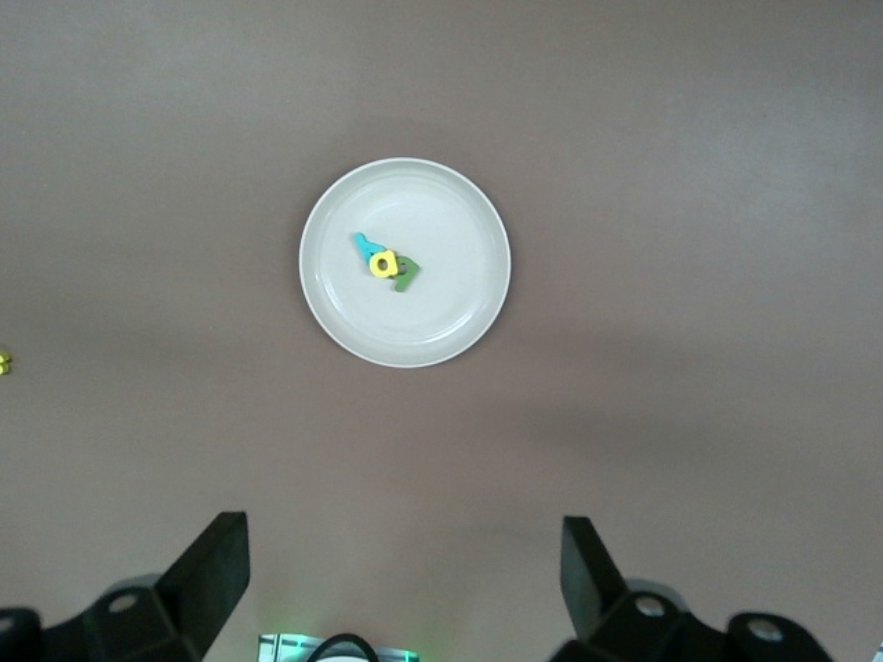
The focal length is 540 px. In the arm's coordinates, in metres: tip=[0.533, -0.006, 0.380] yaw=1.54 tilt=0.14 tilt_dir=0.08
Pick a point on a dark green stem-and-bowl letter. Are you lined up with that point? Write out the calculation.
Dark green stem-and-bowl letter: pixel (404, 277)
Spot straight below the gripper: (424, 298)
Gap right in the image ≈ -0.019 m
Gap up in the image ≈ 0.021 m
Image right, in the arm's axes = (cos(yaw), sin(yaw)) = (cos(1.54), sin(1.54)) = (0.031, 1.000)
Image up, in the arm's axes = (-sin(yaw), cos(yaw)) = (-1.000, 0.031)
Move = gap right * image right + gap up * image up = -0.019 * (0.031, 1.000) + 0.021 * (-1.000, 0.031) = (-0.022, -0.018) m
New position = tip + move = (0.533, -0.006) + (-0.022, -0.018) = (0.511, -0.024) m
Distance to move = sqrt((-0.022)^2 + (-0.018)^2) = 0.028 m
Lined up (within 0.02 m)? 0.028 >= 0.02, so no
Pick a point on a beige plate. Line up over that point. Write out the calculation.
Beige plate: pixel (455, 311)
Spot straight below the gripper: (424, 298)
Gap right in the image ≈ 0.030 m
Gap up in the image ≈ -0.013 m
Image right, in the arm's axes = (cos(yaw), sin(yaw)) = (cos(1.54), sin(1.54)) = (0.031, 1.000)
Image up, in the arm's axes = (-sin(yaw), cos(yaw)) = (-1.000, 0.031)
Move = gap right * image right + gap up * image up = 0.030 * (0.031, 1.000) + (-0.013) * (-1.000, 0.031) = (0.014, 0.030) m
New position = tip + move = (0.533, -0.006) + (0.014, 0.030) = (0.547, 0.024) m
Distance to move = sqrt(0.014^2 + 0.030^2) = 0.033 m
Already lined up (within 0.02 m)? 0.033 >= 0.02, so no
